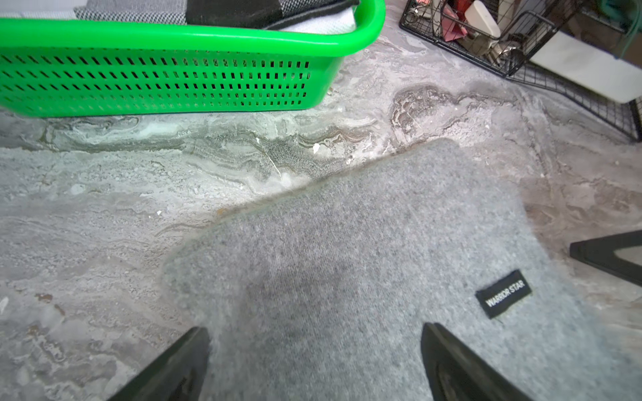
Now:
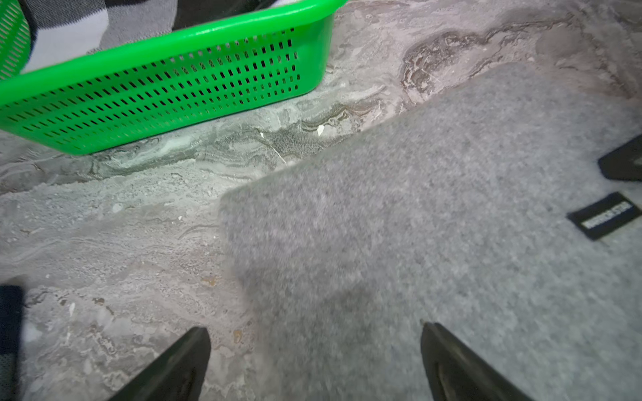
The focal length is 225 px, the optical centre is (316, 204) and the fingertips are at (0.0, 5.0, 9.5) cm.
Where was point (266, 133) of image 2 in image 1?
[262, 139]
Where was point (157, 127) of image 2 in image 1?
[141, 108]
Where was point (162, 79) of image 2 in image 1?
[156, 64]
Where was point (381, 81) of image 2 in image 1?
[373, 115]
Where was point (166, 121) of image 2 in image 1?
[154, 103]
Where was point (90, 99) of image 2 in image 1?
[70, 63]
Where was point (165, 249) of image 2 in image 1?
[138, 246]
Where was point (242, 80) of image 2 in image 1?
[251, 85]
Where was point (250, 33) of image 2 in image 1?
[275, 49]
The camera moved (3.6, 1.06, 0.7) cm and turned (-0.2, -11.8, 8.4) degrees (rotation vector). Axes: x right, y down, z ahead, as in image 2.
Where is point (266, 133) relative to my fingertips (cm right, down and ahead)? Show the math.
In image 1: (262, 139)
Lens distortion: small
Without the rotation = (262, 139) rotated by (0.2, 11.8, -8.4) degrees = (301, 145)
Parallax in x = 301 − 266 = 35 px
Pixels from centre = 301 − 316 = -15 px
Depth = (focal length × move right − pixels from centre × move ahead) ÷ parallax = (225 × 3.6 − (-15) × 0.7) ÷ 35 = (810 − (-10.5)) ÷ 35 = 820.5 ÷ 35 = 23.4 cm
Right of the camera ≈ -5.2 cm
Down from the camera ≈ -6.9 cm
Offset = (right, down, depth) − fingertips = (-5.2, -6.9, 23.4) − (0.0, 5.0, 9.5) = (-5.2, -11.9, 13.9) cm
If I closed now, would that point be between the fingertips? no
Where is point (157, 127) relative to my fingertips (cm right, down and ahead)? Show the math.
In image 1: (141, 108)
Lens distortion: small
Without the rotation = (141, 108) rotated by (0.2, 11.8, -8.4) degrees = (196, 139)
Parallax in x = 196 − 157 = 39 px
Pixels from centre = 196 − 316 = -120 px
Depth = (focal length × move right − pixels from centre × move ahead) ÷ parallax = (225 × 3.6 − (-120) × 0.7) ÷ 39 = (810 − (-84)) ÷ 39 = 894 ÷ 39 = 22.9 cm
Right of the camera ≈ -16.1 cm
Down from the camera ≈ -7.3 cm
Offset = (right, down, depth) − fingertips = (-16.1, -7.3, 22.9) − (0.0, 5.0, 9.5) = (-16.1, -12.3, 13.4) cm
If I closed now, would that point be between the fingertips? no
